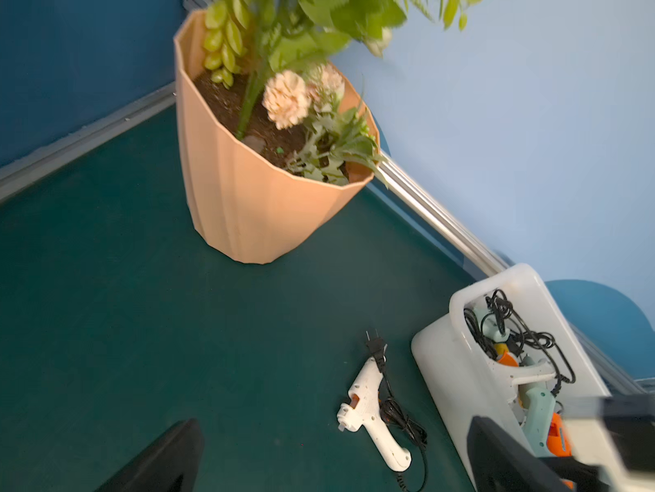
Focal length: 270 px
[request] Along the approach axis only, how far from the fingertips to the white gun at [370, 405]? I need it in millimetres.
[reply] 168 millimetres
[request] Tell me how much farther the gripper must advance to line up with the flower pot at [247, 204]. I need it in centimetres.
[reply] 16.8 centimetres
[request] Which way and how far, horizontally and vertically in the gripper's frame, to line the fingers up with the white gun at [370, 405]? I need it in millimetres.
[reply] right by 41 millimetres; down by 208 millimetres
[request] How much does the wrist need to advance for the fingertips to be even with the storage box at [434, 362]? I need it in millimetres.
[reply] 226 millimetres
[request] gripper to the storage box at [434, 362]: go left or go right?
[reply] right
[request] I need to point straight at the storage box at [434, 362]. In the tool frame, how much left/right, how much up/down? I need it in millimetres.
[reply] right by 136 millimetres; down by 201 millimetres
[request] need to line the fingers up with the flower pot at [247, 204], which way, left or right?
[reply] left
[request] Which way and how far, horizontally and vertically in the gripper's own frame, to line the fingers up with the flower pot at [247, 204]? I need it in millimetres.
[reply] left by 76 millimetres; up by 26 millimetres
